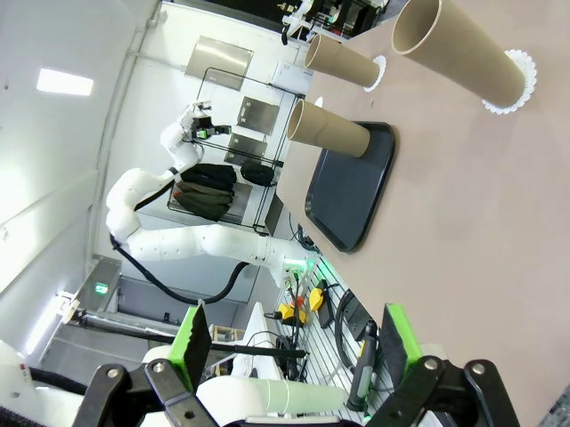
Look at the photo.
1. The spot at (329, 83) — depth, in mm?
Approx. 969 millimeters
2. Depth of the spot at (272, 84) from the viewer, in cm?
Approx. 401.9 centimeters
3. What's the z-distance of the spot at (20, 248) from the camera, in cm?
Approx. 200.1 centimeters
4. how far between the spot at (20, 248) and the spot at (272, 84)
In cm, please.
Approx. 350.1 centimeters
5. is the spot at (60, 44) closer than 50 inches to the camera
No
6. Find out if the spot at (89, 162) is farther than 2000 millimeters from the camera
Yes
